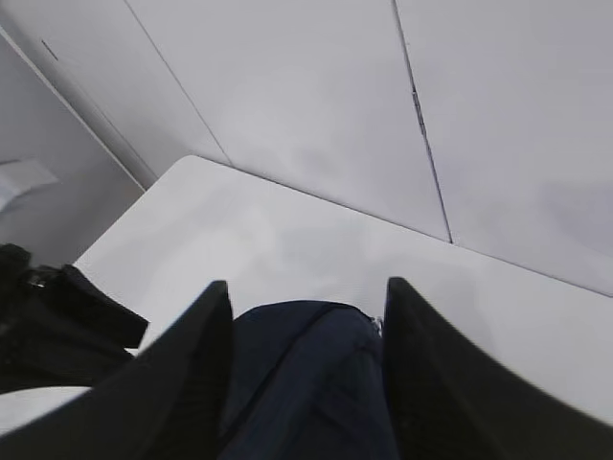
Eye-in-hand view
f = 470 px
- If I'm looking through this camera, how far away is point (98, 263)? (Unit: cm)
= 73.7
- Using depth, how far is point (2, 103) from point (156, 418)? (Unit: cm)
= 100.2
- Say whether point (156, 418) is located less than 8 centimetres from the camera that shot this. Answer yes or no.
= yes
